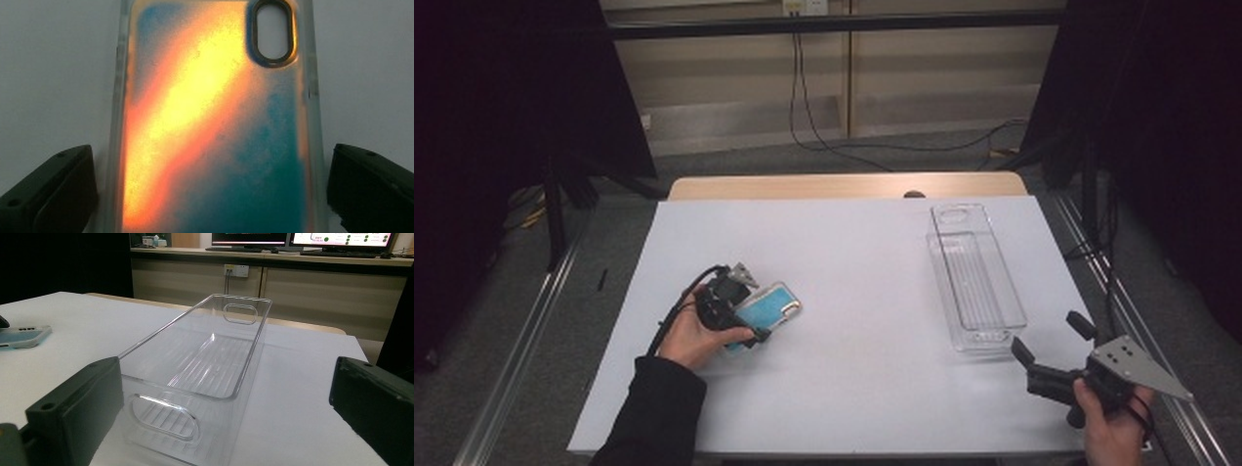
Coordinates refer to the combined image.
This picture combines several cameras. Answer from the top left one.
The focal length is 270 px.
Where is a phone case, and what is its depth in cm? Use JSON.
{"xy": [213, 145], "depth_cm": 10.6}
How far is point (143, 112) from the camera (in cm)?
10.9
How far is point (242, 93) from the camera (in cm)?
11.0
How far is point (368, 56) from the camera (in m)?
0.114
